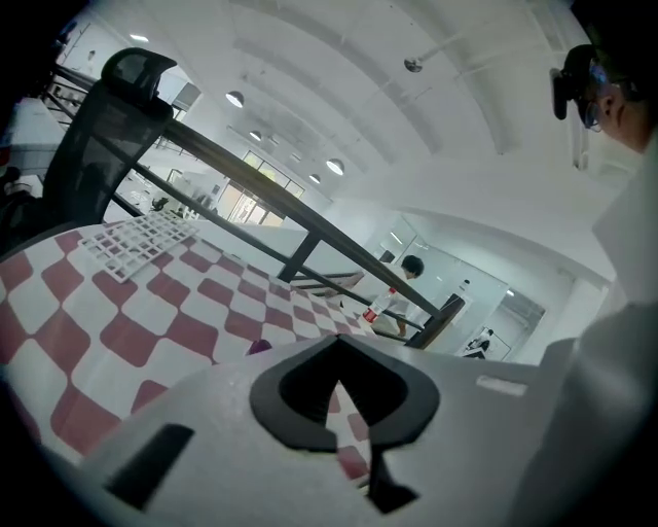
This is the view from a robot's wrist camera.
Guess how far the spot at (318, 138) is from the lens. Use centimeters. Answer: Approx. 402.3 centimeters.
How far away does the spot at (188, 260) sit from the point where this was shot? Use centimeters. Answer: Approx. 33.8 centimeters.
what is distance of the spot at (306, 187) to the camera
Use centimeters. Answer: Approx. 524.5 centimeters.
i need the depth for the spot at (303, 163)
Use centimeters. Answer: Approx. 490.5 centimeters.
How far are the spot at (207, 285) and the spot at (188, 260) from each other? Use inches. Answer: Approx. 4.0 inches.
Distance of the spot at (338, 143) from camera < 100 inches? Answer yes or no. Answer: No.
